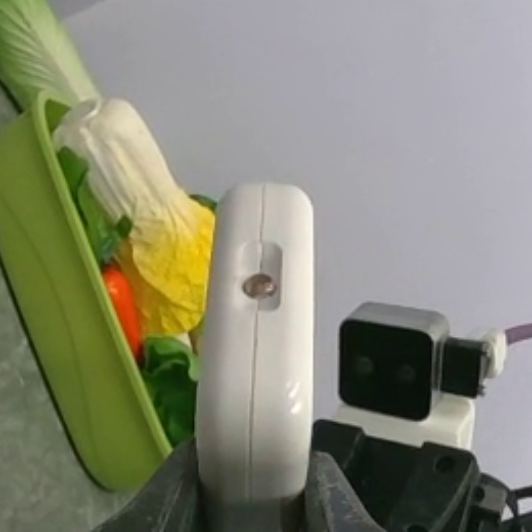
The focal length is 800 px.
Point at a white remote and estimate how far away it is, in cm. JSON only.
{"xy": [258, 344], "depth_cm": 11.8}
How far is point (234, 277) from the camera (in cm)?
12.4
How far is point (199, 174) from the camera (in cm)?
89.4
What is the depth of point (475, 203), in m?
0.86
